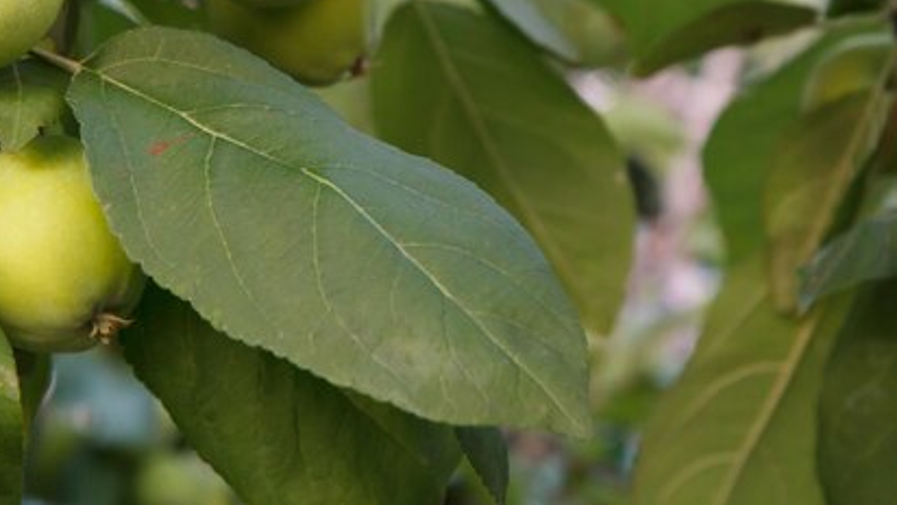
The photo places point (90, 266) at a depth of 40.7 centimeters.
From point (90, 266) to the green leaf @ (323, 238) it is 4.3 centimeters.
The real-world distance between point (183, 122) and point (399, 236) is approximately 4.7 centimeters.
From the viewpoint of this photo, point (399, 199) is 39.9 centimeters away.
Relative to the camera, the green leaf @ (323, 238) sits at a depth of 39.0 centimeters.
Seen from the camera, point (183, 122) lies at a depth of 41.6 centimeters.
